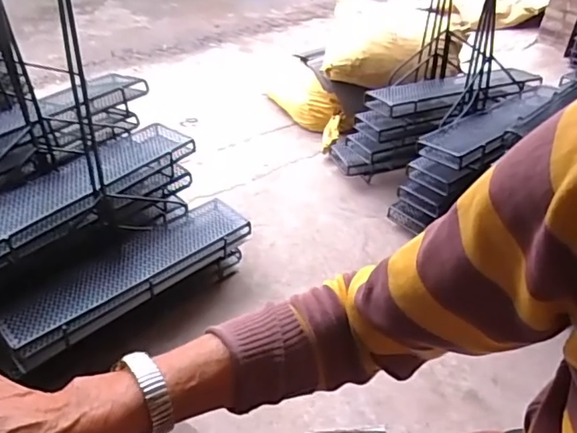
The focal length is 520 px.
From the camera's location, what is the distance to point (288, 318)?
1.268ft

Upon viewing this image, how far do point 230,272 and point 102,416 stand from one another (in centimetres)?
112.0

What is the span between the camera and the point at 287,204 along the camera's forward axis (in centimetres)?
167.7

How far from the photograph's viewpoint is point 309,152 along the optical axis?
200.6 centimetres

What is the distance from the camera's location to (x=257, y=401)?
372mm

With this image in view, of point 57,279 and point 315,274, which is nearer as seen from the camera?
point 57,279

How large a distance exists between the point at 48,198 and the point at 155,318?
1.287ft

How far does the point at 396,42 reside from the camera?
6.400ft

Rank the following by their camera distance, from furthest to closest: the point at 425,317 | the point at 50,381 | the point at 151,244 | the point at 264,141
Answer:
the point at 264,141
the point at 151,244
the point at 50,381
the point at 425,317

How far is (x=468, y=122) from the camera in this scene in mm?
1490

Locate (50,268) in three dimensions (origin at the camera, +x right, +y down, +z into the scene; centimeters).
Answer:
(-53.9, 11.8, 119.4)

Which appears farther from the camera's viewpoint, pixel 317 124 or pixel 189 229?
pixel 317 124

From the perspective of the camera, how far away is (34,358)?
1.062 meters

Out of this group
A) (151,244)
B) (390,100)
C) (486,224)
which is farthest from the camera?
(390,100)

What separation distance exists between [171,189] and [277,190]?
0.424 m

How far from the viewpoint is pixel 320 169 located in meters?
1.868

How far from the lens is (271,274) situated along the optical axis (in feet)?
4.766

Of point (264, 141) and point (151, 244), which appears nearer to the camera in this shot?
point (151, 244)

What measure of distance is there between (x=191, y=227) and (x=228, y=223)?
0.098 metres

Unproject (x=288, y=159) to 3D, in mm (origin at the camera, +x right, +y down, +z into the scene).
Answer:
(0, -212, 1952)

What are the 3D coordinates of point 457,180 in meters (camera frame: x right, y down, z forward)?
(0.460, -0.098, 1.410)

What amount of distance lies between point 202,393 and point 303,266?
115.7 centimetres

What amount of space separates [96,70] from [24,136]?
4.790 ft
